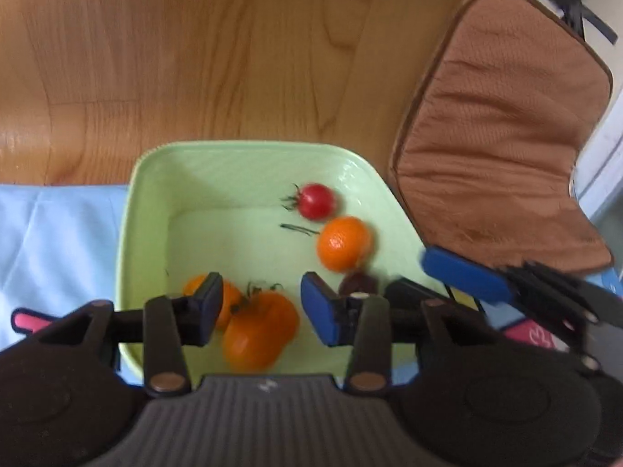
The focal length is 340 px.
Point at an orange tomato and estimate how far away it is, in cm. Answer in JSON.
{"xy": [346, 238], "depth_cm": 21.6}
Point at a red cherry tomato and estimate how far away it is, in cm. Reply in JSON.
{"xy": [316, 202], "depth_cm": 24.9}
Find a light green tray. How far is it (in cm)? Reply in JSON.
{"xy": [204, 208], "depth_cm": 25.8}
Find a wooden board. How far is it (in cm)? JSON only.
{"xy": [78, 29], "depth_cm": 20.3}
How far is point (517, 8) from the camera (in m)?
0.209
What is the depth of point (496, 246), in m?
0.266
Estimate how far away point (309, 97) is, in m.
0.290
